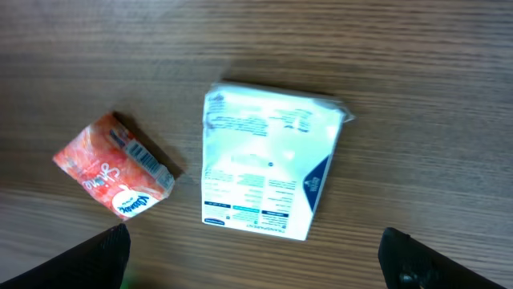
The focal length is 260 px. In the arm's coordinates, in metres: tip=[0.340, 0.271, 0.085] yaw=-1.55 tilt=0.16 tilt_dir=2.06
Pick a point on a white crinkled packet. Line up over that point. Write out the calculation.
White crinkled packet: pixel (273, 128)
Spot straight below the gripper: (271, 146)
Gap right in the picture ≈ 0.001 m
Gap up in the picture ≈ 0.012 m
Picture right, in the arm's axes = (cos(yaw), sin(yaw)) = (cos(-1.55), sin(-1.55)) = (0.021, -1.000)
Picture up, in the arm's axes = (-sin(yaw), cos(yaw)) = (1.000, 0.021)
Move = gap right × picture right + gap up × picture up = 0.001 × (0.021, -1.000) + 0.012 × (1.000, 0.021) = (0.012, -0.001) m
New position = tip + move = (0.340, 0.271) + (0.012, -0.001) = (0.352, 0.270) m
Distance to move = √(0.012² + (-0.001)²) = 0.012 m
Lined up before the move (within 0.02 m)? 0.012 < 0.02, so yes
